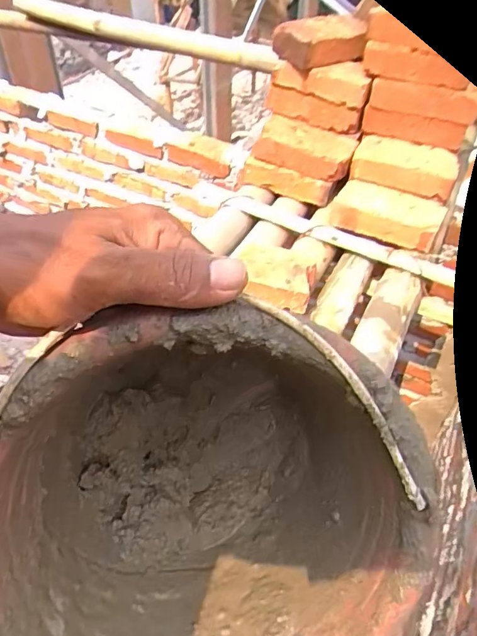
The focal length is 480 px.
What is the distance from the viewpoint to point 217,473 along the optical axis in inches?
15.87

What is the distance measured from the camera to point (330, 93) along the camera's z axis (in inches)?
30.83

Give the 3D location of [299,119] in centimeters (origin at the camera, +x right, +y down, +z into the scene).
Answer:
(10.4, -33.9, 82.7)

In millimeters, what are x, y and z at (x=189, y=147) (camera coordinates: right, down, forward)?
(-109, -376, 1072)

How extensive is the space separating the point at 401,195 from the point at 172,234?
0.623m

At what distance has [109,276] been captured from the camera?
7.78 inches

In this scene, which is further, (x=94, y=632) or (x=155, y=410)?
(x=155, y=410)

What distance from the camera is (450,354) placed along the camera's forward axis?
3.527ft

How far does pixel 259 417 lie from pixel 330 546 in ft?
0.363

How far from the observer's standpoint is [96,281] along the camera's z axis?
7.70 inches

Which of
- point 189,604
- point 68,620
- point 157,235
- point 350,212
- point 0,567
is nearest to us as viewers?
point 157,235

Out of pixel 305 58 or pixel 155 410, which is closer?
pixel 155 410

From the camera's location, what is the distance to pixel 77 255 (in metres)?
0.199

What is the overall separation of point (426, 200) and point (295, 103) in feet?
0.898

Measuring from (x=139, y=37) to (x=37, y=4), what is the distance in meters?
0.410

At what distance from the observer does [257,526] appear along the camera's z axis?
15.13 inches

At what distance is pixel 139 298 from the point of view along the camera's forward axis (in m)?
0.206

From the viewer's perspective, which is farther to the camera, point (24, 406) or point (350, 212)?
point (350, 212)

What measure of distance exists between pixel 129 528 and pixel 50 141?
1169 millimetres

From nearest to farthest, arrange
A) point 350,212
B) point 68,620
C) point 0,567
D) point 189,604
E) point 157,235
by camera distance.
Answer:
1. point 157,235
2. point 0,567
3. point 68,620
4. point 189,604
5. point 350,212

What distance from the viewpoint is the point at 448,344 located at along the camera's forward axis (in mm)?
1060

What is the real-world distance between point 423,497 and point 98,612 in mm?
212

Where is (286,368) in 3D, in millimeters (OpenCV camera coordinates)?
(38, 40, 379)
